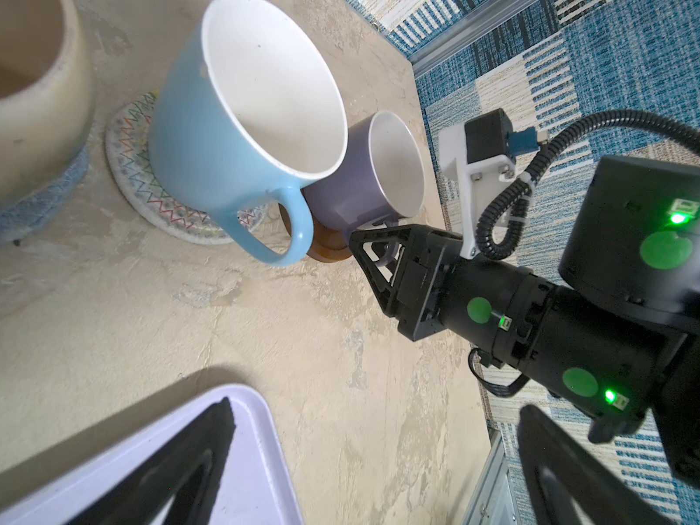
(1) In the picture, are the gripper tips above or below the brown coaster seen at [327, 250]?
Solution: In the picture, the gripper tips are below the brown coaster seen at [327, 250].
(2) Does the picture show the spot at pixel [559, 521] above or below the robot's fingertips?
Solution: The spot at pixel [559, 521] appears below the robot's fingertips in the picture.
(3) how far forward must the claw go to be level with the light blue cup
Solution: Approximately 8.0 cm.
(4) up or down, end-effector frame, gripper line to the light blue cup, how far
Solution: It's 6.0 cm up.
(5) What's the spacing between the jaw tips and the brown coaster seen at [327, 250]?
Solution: approx 20.5 cm
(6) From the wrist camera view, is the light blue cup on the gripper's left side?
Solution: yep
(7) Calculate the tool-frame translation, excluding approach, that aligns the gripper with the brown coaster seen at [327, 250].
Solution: Shift 4.2 cm left and 3.8 cm down.
